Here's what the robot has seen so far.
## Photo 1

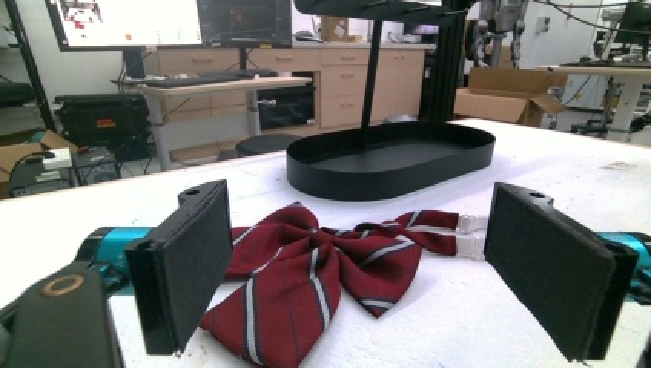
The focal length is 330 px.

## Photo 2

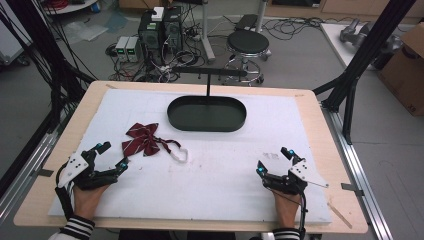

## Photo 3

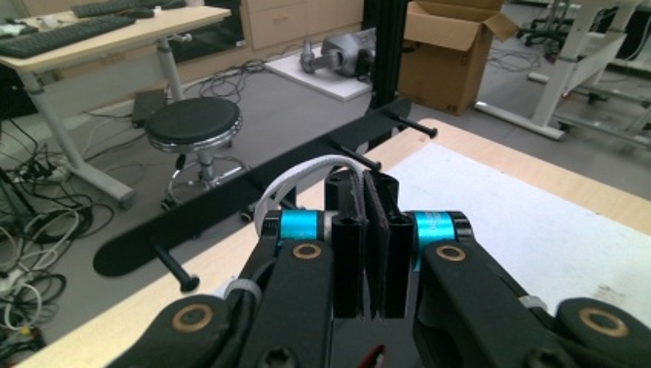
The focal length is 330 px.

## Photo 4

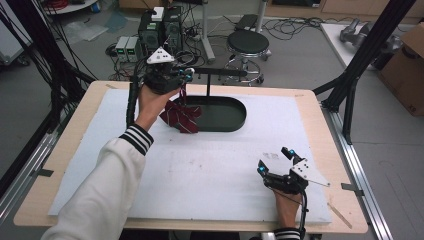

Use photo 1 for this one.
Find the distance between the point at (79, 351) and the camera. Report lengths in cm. 4.5 centimetres
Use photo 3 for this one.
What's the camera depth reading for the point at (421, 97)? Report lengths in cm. 214.0 centimetres
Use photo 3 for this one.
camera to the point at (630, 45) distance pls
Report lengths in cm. 231.2 centimetres
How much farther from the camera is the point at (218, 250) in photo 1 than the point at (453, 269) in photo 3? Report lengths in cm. 2.9 centimetres
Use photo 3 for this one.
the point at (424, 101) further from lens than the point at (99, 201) Yes
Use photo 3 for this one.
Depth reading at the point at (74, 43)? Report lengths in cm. 104.8 centimetres
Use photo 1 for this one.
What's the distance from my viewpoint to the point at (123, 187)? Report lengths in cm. 35.0 centimetres
